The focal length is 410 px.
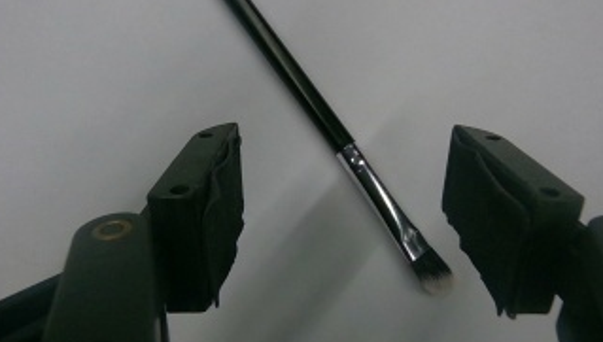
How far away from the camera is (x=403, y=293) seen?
128 millimetres

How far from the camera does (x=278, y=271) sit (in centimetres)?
12.8

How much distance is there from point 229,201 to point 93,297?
0.04m

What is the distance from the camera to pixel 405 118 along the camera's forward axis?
0.14 m

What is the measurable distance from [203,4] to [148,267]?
0.11 metres

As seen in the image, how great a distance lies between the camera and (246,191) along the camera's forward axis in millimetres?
132

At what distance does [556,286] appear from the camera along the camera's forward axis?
0.246ft

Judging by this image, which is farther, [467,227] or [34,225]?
[34,225]

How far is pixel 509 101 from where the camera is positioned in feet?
0.46

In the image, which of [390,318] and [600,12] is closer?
[390,318]

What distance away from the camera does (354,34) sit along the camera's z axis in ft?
0.47

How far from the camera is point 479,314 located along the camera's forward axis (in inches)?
5.00

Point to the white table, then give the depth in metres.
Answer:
[528, 33], 0.145 metres

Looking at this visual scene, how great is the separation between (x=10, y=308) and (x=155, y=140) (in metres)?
0.07

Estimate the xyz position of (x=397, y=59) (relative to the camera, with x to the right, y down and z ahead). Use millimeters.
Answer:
(33, -39, 141)

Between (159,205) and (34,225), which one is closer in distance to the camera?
(159,205)

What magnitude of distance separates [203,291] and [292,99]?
7.6cm

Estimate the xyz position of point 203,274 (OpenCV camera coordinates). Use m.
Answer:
(-0.019, 0.020, 0.079)

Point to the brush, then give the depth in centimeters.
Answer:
(360, 167), 13.3 centimeters
